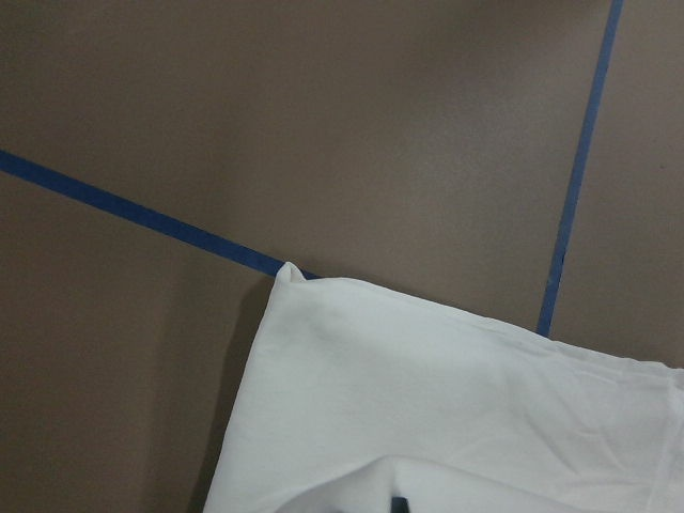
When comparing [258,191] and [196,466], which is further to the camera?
[258,191]

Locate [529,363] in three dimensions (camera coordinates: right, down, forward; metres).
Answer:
(0.121, 0.068, 0.321)

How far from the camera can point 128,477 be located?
24.8 centimetres

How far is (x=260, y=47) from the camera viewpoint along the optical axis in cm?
30.0

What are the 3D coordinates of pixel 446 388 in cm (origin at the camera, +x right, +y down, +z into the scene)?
(6.3, 7.8, 30.2)

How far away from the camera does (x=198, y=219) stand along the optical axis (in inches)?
10.85

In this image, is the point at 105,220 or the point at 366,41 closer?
the point at 105,220

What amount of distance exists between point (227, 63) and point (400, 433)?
0.785 ft

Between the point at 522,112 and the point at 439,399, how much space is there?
20.6 centimetres

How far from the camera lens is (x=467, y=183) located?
0.329m

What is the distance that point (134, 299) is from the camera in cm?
26.1

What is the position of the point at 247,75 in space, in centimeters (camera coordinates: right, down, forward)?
(-5.6, -10.9, 29.5)

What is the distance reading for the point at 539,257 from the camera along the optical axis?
337mm

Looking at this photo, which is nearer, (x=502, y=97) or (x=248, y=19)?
(x=248, y=19)

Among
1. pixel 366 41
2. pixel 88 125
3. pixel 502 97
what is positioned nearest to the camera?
pixel 88 125

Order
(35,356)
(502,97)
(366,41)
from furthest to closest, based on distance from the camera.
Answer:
(502,97) → (366,41) → (35,356)

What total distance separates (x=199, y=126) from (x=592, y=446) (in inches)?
12.56

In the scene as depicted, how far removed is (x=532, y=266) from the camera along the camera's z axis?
33.5cm

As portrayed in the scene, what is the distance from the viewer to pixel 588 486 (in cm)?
32.1

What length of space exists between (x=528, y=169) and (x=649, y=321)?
0.142 m

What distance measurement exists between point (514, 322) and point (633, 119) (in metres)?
0.193

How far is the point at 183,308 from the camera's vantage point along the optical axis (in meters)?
0.267

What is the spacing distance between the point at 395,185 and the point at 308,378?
0.427 ft
